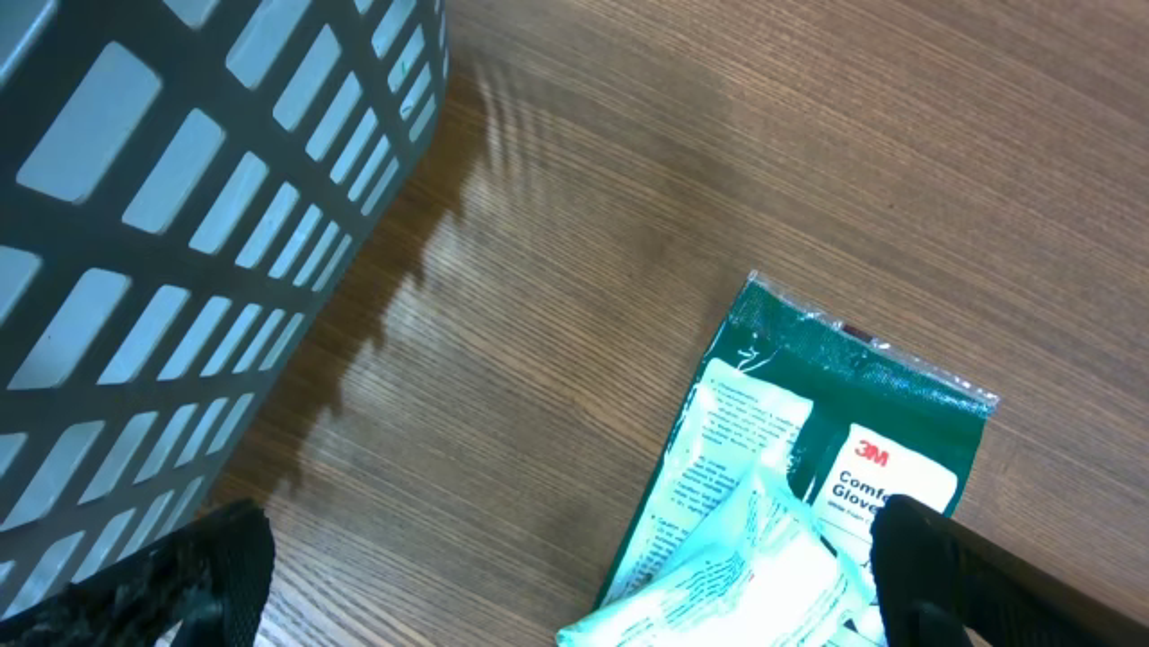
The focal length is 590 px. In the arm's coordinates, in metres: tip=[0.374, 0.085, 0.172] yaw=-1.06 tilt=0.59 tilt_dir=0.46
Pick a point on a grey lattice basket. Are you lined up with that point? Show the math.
Grey lattice basket: at (218, 124)
Going straight down, the gripper lands at: (560, 448)
Gap right in the picture ~ -0.074 m
Gap up in the picture ~ 0.078 m
Picture right, in the arm's axes = (cos(yaw), sin(yaw)) = (cos(-1.06), sin(-1.06)) = (0.489, -0.872)
Picture up, in the arm's axes = (-sin(yaw), cos(yaw)) = (0.872, 0.489)
Move = gap right * picture right + gap up * picture up = -0.074 * (0.489, -0.872) + 0.078 * (0.872, 0.489) = (0.032, 0.103) m
Target = tip + move = (0.374, 0.085) + (0.032, 0.103) = (0.406, 0.188) m
Length of the move = sqrt(0.032**2 + 0.103**2) = 0.108 m
Lined up (within 0.02 m)? 0.108 >= 0.02, so no
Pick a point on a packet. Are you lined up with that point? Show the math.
Packet: at (812, 403)
Going straight down, the gripper lands at: (560, 448)
Gap right in the picture ~ 0.118 m
Gap up in the picture ~ 0.022 m
Picture right, in the arm's axes = (cos(yaw), sin(yaw)) = (cos(-1.06), sin(-1.06)) = (0.489, -0.872)
Picture up, in the arm's axes = (-sin(yaw), cos(yaw)) = (0.872, 0.489)
Move = gap right * picture right + gap up * picture up = 0.118 * (0.489, -0.872) + 0.022 * (0.872, 0.489) = (0.077, -0.092) m
Target = tip + move = (0.374, 0.085) + (0.077, -0.092) = (0.451, -0.007) m
Length of the move = sqrt(0.077**2 + (-0.092)**2) = 0.120 m
Lined up (within 0.02 m)? 0.120 >= 0.02, so no
